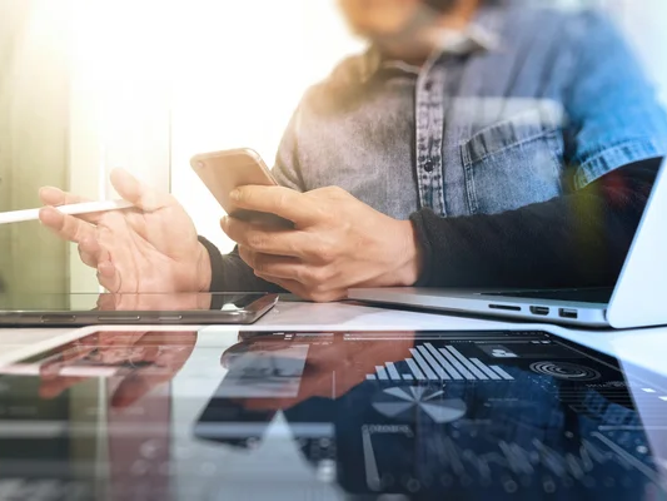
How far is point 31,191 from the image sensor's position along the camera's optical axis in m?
1.08

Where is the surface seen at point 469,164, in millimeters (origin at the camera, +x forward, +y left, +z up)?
(1065, -262, 165)

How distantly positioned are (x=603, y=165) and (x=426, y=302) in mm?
594

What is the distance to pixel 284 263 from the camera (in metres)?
0.83

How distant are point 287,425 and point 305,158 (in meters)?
0.87

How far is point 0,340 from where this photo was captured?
0.46 meters

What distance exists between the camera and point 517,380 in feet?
1.08

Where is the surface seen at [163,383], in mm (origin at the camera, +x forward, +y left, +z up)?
(307, 95, -74)

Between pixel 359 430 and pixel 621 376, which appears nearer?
pixel 359 430

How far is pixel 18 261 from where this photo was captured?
1.09m

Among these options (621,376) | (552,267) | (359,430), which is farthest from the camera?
(552,267)

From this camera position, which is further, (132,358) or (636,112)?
(636,112)

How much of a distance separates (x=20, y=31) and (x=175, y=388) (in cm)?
109

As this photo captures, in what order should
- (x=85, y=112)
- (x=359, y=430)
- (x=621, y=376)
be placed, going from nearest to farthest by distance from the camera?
(x=359, y=430) < (x=621, y=376) < (x=85, y=112)

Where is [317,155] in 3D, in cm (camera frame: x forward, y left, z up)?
(107, 3, 18)

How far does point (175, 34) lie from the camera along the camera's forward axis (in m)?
1.10

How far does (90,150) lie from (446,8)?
76 cm

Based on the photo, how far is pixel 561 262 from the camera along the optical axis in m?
0.93

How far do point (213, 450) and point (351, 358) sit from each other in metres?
0.18

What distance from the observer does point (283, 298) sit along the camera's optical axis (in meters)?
0.89

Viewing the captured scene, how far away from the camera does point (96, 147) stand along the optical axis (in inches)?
42.5

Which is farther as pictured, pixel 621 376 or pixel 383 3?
pixel 383 3

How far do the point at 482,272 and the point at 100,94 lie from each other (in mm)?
809
